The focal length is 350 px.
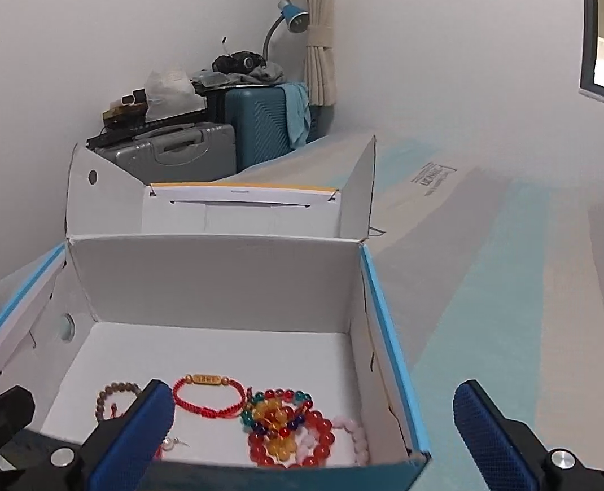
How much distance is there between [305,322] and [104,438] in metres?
0.325

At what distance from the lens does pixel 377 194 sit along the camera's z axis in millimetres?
879

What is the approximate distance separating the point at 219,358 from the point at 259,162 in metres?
0.935

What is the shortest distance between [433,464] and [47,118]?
1.157 m

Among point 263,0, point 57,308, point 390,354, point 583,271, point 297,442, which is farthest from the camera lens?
point 263,0

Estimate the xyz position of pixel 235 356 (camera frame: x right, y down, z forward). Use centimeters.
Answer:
(-7.3, 11.7, 35.4)

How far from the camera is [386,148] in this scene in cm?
121.4

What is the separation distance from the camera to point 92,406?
10.84 inches

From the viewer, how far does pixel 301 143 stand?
1.342 m

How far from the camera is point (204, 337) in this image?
376 millimetres

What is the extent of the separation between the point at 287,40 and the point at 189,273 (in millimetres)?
1312

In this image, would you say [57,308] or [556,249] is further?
[556,249]

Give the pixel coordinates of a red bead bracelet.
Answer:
[309,443]

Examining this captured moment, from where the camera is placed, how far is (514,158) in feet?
3.462

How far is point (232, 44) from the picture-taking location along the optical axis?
120.7cm

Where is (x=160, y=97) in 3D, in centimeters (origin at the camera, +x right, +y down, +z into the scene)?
(-41.4, -44.3, 89.6)

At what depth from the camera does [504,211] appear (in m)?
0.837

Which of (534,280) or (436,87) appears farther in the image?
(436,87)

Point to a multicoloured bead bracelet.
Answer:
(278, 412)
